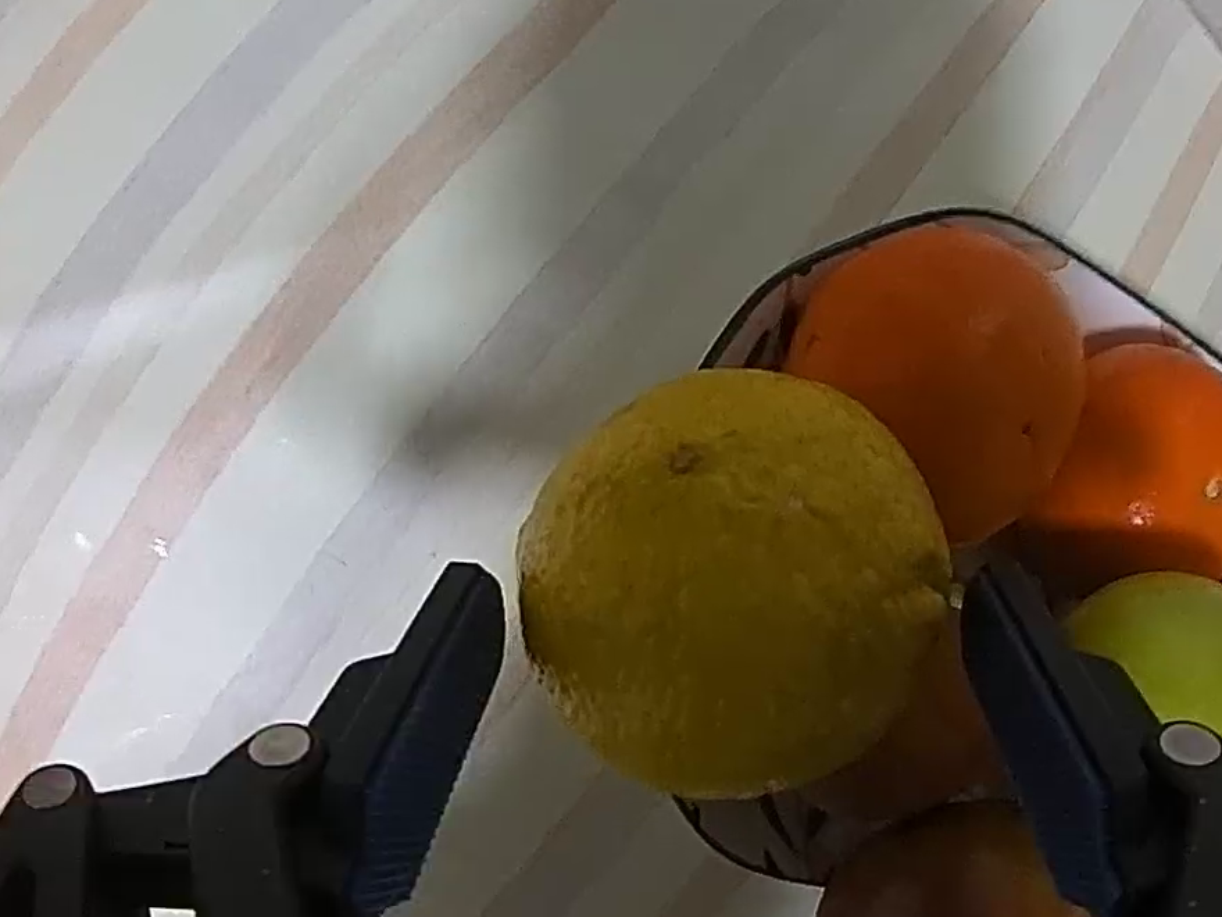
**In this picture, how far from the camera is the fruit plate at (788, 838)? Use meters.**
0.169 m

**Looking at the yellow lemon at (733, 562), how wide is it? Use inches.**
2.2 in

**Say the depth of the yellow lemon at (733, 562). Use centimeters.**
9.5 cm

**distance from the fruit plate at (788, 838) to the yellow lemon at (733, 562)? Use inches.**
4.5 in

